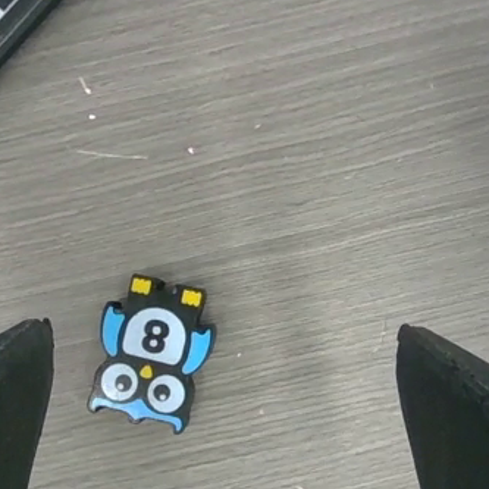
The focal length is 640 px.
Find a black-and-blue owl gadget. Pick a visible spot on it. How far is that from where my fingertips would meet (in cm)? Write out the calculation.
Where the fingertips would meet: at (222, 334), depth ≈ 14.9 cm
Black-and-blue owl gadget: at (157, 338), depth ≈ 30.1 cm
Forward = object depth - fingertip depth = 30.1 - 14.9 = 15.2 cm
Right of the fingertips ≈ -3.3 cm
Down from the fingertips ≈ 2.0 cm
Distance = √(forward² + right² + down²) = √(15.2² + (-3.3)² + 2.0²) = 15.7 cm
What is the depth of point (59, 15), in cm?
33.9
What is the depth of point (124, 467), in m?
0.314
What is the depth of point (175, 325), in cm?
30.1
